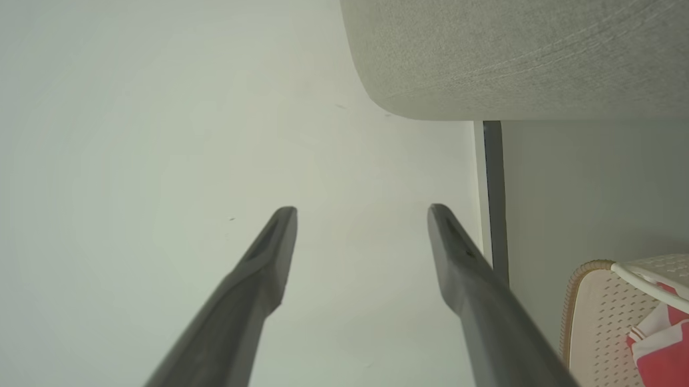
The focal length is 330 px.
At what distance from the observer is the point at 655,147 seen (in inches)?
14.22

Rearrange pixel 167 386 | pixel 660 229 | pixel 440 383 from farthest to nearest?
pixel 440 383 > pixel 660 229 > pixel 167 386

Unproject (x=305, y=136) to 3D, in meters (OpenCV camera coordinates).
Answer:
(-0.073, -0.111, 0.649)

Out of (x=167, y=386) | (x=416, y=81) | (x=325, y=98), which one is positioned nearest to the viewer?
(x=167, y=386)

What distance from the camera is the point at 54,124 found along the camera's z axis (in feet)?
1.938

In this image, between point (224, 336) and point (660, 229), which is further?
point (660, 229)

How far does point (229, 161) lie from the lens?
2.086 feet

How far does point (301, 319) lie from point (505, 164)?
0.548 metres

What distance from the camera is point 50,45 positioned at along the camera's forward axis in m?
0.572

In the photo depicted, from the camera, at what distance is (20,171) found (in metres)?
0.595

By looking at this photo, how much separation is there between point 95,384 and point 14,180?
423 millimetres

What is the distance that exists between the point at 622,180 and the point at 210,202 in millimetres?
679

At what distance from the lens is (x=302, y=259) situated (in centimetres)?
68.1

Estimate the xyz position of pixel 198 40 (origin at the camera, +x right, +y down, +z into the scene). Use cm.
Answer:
(-25.2, -26.7, 59.7)

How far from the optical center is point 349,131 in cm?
66.0

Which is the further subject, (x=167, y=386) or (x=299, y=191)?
(x=299, y=191)

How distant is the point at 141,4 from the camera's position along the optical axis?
577 millimetres

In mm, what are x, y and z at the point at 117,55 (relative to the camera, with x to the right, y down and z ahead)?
(-384, -234, 585)

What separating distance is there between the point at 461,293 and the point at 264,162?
0.599 m

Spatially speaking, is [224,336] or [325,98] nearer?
[224,336]

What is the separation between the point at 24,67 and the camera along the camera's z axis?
0.573 metres

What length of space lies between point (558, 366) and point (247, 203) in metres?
0.637

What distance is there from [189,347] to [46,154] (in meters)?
0.725
